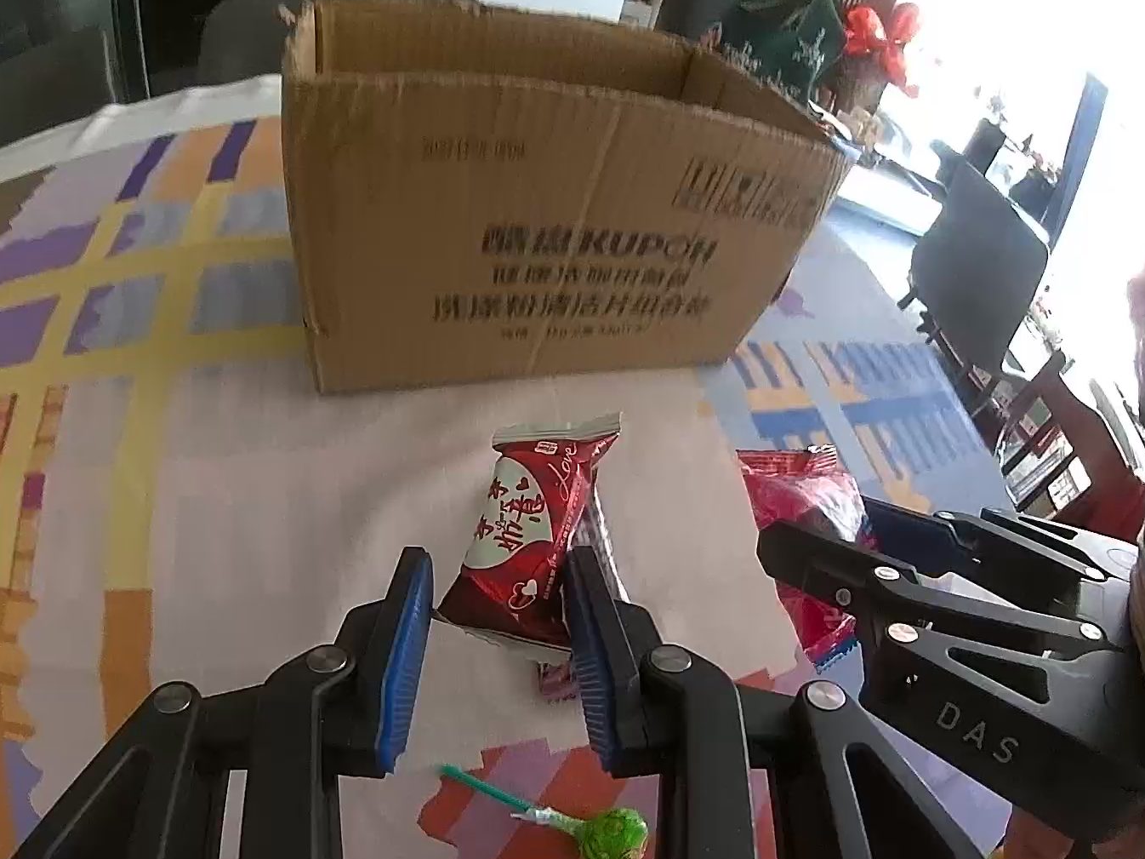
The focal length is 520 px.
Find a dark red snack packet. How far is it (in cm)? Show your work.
Location: (538, 515)
Opposite edges: (500, 640), (549, 431)
Apparent size = sqrt((549 - 500)^2 + (640 - 431)^2) = 215 px
Physical size: about 5.3 cm
Depth = focal length * physical size / apparent size = 520 * 5.3 / 215 = 12.8 cm
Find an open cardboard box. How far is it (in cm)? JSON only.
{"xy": [546, 217], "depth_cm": 17.6}
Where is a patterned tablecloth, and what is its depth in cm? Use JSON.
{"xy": [163, 489], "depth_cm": 19.7}
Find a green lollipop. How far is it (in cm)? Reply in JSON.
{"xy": [614, 838], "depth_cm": 13.1}
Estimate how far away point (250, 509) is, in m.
0.201
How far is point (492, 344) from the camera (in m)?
0.230
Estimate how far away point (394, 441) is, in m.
0.230
